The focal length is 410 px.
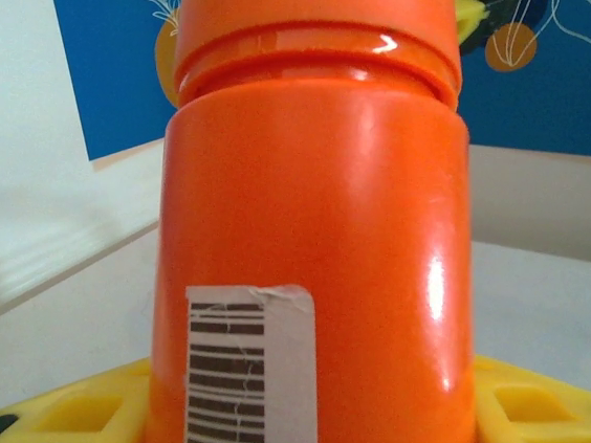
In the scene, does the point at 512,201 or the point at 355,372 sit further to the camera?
the point at 512,201

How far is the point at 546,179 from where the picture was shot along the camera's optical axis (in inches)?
22.48

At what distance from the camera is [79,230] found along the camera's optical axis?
0.545 metres

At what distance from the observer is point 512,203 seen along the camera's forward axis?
0.601 metres

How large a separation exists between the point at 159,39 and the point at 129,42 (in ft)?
0.202

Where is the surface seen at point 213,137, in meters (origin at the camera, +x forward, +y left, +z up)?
(0.056, 0.011, 0.011)

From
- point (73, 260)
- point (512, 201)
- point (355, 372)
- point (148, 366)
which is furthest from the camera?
point (512, 201)

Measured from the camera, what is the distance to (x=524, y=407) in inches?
2.65

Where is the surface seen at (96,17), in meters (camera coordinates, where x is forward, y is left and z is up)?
(0.515, 0.251, 0.259)

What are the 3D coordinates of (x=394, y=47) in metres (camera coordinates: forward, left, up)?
(0.056, -0.014, 0.024)

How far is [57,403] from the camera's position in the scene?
0.219 ft

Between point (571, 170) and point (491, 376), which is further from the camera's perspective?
point (571, 170)

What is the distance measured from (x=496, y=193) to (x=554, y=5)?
9.90 inches

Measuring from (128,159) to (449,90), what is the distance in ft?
1.978

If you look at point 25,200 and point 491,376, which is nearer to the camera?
point 491,376

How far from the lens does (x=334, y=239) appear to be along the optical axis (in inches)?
2.02

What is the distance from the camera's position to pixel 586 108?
52.1 centimetres

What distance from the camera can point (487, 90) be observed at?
1.853 ft

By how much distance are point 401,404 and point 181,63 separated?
0.058m

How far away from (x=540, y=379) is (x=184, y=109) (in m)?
0.073

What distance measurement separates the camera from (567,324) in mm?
420

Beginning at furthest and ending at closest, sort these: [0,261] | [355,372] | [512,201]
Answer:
[512,201], [0,261], [355,372]
